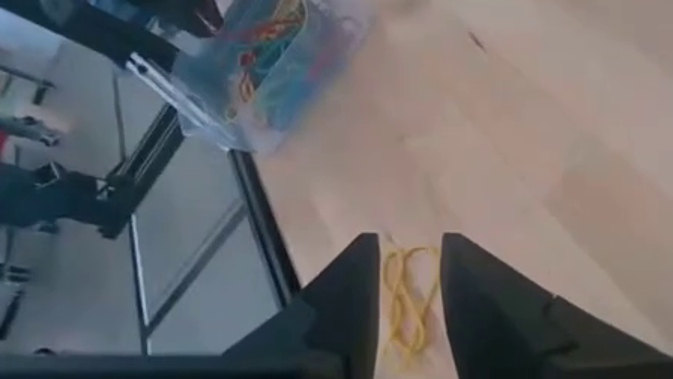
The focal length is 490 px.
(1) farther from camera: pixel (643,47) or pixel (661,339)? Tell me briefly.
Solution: Between pixel (643,47) and pixel (661,339), the object deeper in the scene is pixel (643,47).
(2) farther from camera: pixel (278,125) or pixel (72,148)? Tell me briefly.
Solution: Between pixel (278,125) and pixel (72,148), the object deeper in the scene is pixel (72,148).
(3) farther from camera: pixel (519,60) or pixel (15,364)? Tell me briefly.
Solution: Between pixel (519,60) and pixel (15,364), the object deeper in the scene is pixel (519,60).
